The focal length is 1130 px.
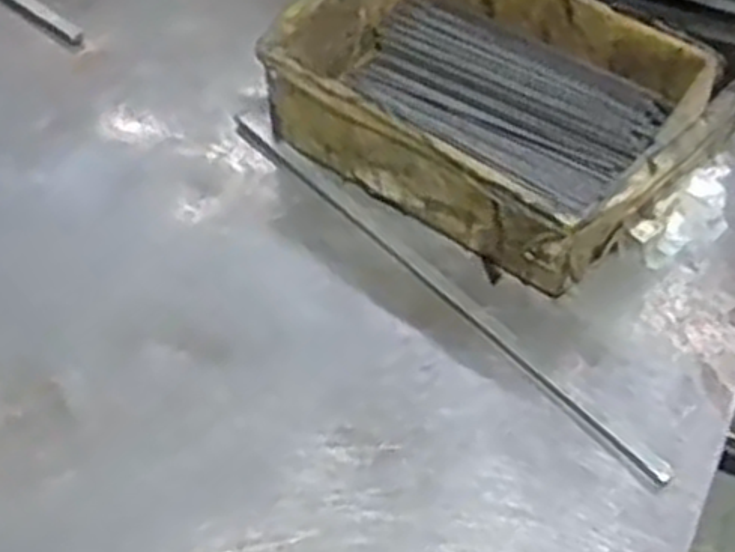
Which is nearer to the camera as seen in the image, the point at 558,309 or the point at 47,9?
the point at 558,309

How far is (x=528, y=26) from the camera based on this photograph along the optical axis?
0.754 m

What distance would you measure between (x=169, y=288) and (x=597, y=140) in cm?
28.2

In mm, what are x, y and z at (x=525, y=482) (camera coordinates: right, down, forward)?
(83, 109, 591)

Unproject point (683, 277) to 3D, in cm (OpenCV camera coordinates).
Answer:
(19.0, 0.1, 67.0)

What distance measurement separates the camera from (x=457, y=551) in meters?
0.568

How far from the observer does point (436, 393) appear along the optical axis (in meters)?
0.619

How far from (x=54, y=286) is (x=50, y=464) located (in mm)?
116

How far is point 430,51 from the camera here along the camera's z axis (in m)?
0.765

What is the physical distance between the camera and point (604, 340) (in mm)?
642

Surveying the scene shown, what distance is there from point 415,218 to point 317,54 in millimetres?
128

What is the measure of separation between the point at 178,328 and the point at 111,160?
0.489ft

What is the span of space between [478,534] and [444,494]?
28mm

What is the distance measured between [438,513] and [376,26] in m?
0.357

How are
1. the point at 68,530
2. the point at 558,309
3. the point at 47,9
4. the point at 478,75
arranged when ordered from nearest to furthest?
the point at 68,530
the point at 558,309
the point at 478,75
the point at 47,9

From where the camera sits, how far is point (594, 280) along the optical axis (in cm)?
66.8

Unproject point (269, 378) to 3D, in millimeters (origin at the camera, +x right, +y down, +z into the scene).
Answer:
(-54, 57, 631)

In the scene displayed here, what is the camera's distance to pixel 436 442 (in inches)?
23.59

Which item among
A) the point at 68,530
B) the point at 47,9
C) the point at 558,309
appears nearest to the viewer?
the point at 68,530

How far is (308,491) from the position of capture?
1.930 ft

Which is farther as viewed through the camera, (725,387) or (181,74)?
(181,74)

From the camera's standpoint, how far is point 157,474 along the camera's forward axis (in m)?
0.592

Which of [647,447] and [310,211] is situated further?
[310,211]
